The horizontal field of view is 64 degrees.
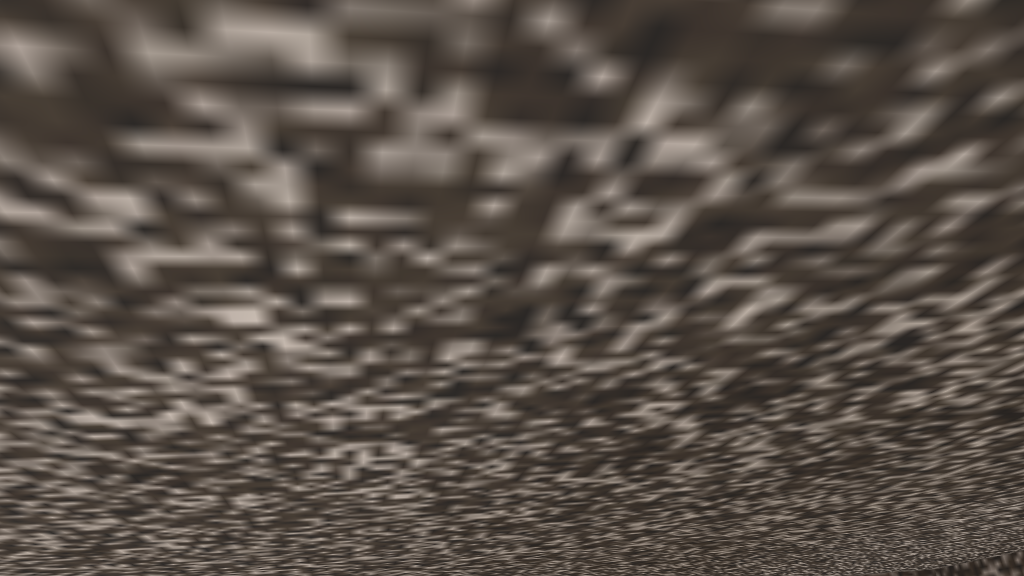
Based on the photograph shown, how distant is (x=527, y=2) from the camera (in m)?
0.095

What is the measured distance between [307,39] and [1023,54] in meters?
0.095

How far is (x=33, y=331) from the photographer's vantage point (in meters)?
0.164

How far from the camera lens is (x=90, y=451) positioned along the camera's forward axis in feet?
0.793

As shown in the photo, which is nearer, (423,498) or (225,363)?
(225,363)

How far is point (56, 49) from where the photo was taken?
96mm

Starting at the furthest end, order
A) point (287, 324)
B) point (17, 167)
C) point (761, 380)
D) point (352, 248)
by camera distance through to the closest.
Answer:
1. point (761, 380)
2. point (287, 324)
3. point (352, 248)
4. point (17, 167)

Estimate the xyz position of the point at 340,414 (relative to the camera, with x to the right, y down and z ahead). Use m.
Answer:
(-0.048, 0.036, 0.230)

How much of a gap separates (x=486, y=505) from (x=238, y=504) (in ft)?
0.353

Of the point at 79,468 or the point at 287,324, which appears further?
the point at 79,468

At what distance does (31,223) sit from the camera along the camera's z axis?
12.9 centimetres

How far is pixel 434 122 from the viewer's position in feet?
0.374

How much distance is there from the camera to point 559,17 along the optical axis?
3.85 inches

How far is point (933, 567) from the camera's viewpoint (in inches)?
36.39

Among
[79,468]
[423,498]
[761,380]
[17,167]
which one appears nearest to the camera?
[17,167]

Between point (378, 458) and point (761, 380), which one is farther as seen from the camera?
point (378, 458)

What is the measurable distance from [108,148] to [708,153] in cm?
8.7

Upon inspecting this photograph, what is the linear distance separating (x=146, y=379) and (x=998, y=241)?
0.620ft

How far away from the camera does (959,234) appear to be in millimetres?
160

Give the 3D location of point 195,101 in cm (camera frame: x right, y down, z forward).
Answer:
(-4.1, -2.4, 10.6)

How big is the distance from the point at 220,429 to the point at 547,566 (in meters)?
0.416

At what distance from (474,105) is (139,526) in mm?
306

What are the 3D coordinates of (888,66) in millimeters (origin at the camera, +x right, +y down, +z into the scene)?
(51, -30, 112)
